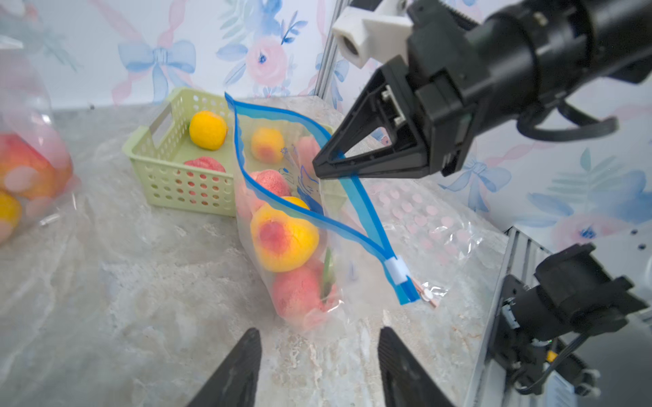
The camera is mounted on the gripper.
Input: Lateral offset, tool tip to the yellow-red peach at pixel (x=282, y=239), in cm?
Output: left 3.0cm
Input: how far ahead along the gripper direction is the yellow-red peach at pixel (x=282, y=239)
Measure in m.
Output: around 0.084m
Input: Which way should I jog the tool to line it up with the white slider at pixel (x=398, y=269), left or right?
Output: right
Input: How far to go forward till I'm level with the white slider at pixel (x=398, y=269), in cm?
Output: around 4.3cm
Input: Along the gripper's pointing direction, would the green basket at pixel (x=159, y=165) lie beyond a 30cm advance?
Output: no
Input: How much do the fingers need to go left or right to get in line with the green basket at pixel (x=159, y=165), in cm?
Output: left 19.2cm
